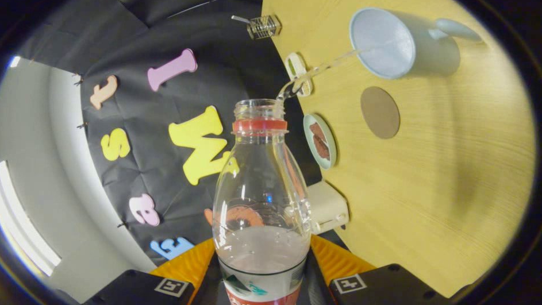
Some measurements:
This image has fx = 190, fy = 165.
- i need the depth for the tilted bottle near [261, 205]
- Approx. 8.9 cm
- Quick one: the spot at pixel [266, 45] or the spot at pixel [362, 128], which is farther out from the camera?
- The spot at pixel [266, 45]
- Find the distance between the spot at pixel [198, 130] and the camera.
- Approx. 83.3 cm
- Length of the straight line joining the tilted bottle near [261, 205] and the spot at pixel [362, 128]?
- Approx. 41.1 cm
